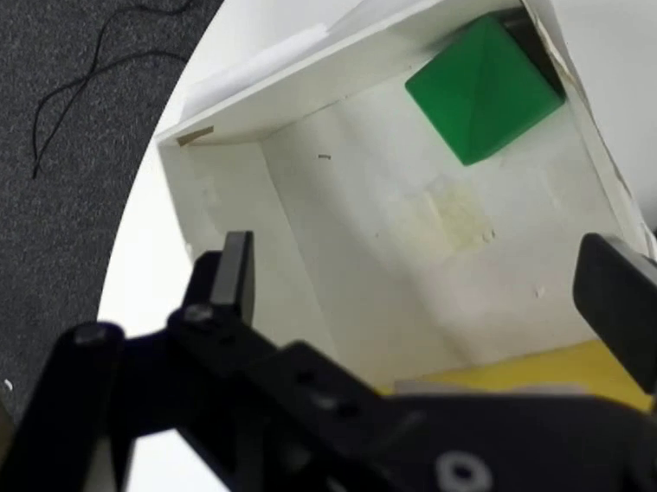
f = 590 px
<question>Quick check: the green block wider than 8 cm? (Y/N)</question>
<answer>N</answer>
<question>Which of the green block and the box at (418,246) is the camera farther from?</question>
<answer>the box</answer>
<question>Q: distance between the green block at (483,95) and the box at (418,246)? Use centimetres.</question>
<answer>around 10.6 cm</answer>
